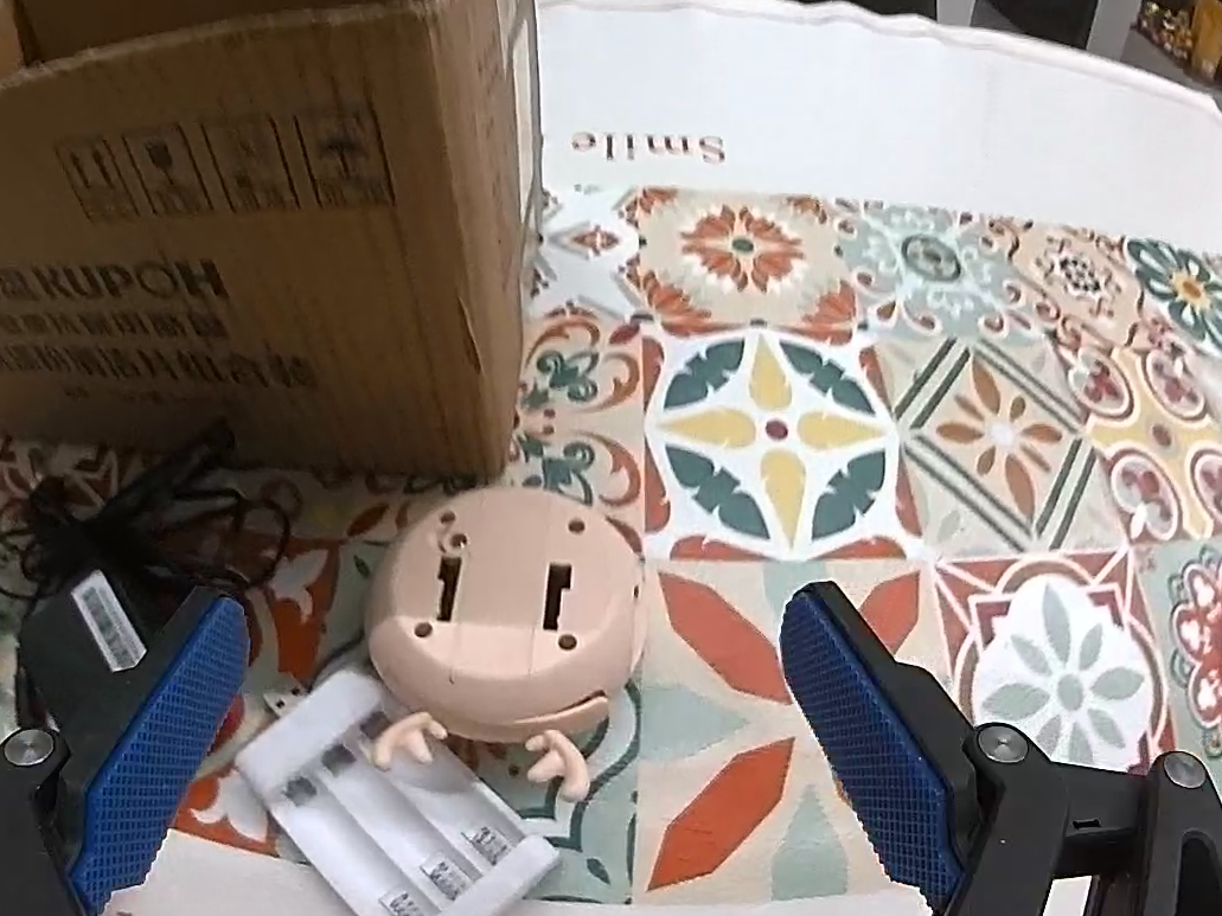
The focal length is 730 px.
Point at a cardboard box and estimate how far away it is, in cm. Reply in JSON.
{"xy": [219, 166], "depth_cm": 14.0}
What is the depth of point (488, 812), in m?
0.16
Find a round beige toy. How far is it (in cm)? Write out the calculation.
Location: (510, 600)
Endpoints: (368, 614), (639, 658)
Size in the image = √((639 − 368)² + (658 − 614)²) = 275 px
Actual size ≈ 6.5 cm
Depth = focal length × actual size ÷ size in the image = 730 × 6.5 ÷ 275 = 17.3 cm
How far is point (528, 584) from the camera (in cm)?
16.8
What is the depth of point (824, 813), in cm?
15.3
